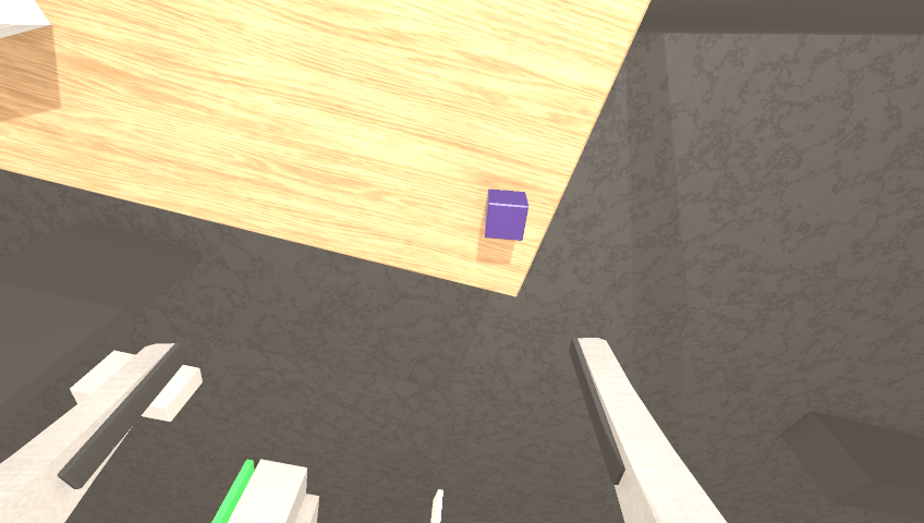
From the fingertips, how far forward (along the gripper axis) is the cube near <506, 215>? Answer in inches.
6.3 inches.
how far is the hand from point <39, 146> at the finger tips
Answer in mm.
358 millimeters.
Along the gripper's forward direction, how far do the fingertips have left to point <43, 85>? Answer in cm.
20.5 centimeters.
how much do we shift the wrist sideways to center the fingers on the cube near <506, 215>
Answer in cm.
5.1 centimeters to the right.
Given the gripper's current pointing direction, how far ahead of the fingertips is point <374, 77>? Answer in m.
0.194 meters.
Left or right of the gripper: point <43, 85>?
Left.
